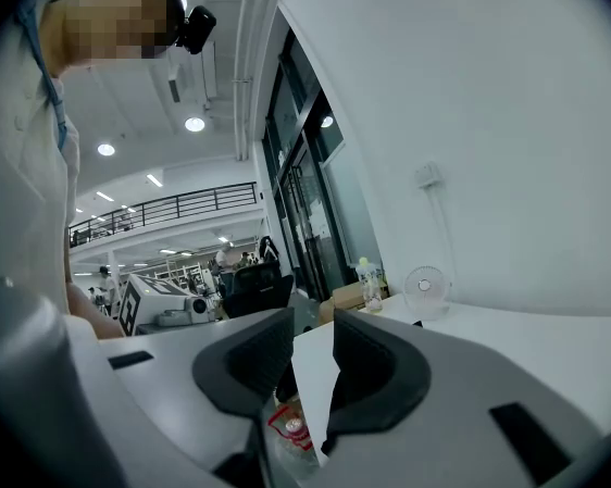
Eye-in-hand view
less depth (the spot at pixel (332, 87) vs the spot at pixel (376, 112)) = the spot at pixel (376, 112)
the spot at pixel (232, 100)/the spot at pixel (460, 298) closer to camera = the spot at pixel (460, 298)
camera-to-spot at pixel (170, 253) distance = 4593 mm
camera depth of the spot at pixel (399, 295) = 749 mm
